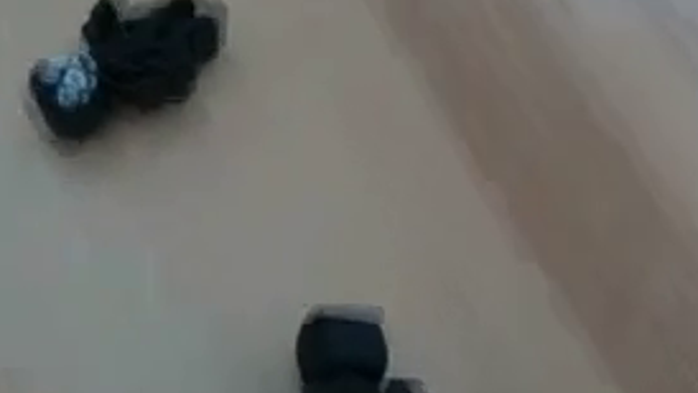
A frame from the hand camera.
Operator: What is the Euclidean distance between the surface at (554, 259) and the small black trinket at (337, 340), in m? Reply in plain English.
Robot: Around 0.041 meters, point to point.
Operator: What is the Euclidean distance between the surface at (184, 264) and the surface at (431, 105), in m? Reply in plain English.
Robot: Around 0.052 meters, point to point.
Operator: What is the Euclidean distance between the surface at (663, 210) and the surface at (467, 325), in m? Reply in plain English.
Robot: Around 0.041 meters, point to point.
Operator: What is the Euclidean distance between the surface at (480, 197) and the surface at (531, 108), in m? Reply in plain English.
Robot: Around 0.021 meters, point to point.
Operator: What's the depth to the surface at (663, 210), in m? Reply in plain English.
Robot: Depth: 0.144 meters.
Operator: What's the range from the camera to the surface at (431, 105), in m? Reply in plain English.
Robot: 0.150 meters.
